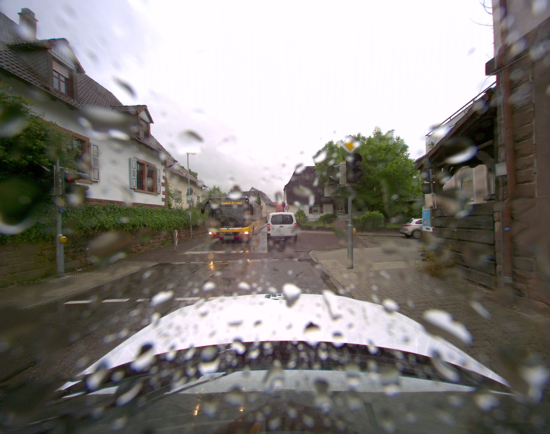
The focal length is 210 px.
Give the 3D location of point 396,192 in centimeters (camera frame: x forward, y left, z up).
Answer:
(2420, -1379, 270)

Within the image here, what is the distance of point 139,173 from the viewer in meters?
13.3

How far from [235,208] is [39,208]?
26.4ft

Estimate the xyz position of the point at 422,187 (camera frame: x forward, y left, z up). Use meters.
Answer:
(6.29, -4.40, 0.87)

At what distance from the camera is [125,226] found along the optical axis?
348 inches

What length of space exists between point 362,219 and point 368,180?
652cm

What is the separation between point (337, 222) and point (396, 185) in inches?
364

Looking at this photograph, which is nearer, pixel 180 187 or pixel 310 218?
pixel 180 187

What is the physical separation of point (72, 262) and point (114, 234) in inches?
73.9

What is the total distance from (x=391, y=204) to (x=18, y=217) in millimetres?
27957

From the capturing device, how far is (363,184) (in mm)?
26304

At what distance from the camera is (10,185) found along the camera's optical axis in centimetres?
497

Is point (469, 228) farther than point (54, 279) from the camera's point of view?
No

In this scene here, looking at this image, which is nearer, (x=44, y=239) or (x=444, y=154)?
(x=444, y=154)

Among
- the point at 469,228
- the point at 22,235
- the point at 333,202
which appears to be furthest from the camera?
the point at 333,202

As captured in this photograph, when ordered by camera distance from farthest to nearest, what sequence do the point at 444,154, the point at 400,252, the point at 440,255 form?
the point at 400,252 → the point at 444,154 → the point at 440,255

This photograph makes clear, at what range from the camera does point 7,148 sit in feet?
14.0

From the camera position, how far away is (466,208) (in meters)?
4.03

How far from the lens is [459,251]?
4334 millimetres

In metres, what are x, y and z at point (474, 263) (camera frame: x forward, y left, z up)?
(3.87, -3.68, -0.88)

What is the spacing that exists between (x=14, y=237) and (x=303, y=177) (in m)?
30.5

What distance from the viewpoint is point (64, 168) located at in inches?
236

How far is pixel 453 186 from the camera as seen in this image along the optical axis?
279 inches
